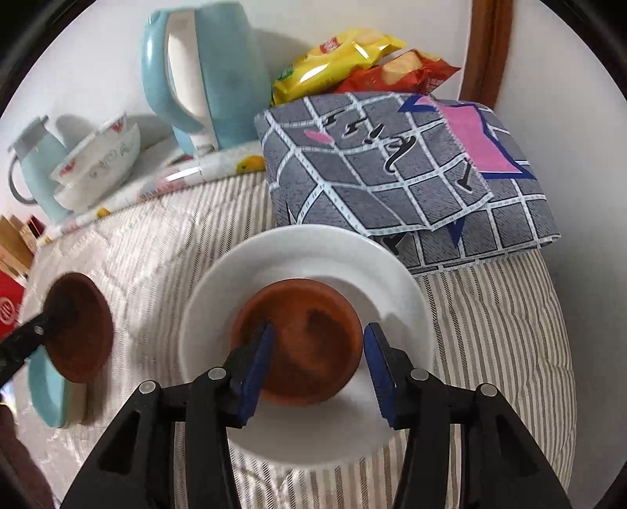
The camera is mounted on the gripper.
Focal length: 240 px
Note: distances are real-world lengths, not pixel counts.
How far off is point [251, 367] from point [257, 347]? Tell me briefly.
Best guess: 1.2 centimeters.
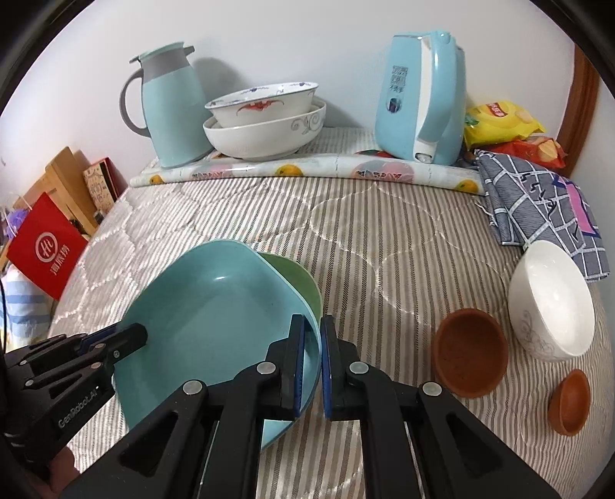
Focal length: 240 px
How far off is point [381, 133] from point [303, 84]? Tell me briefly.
Best guess: 16.7 centimeters.
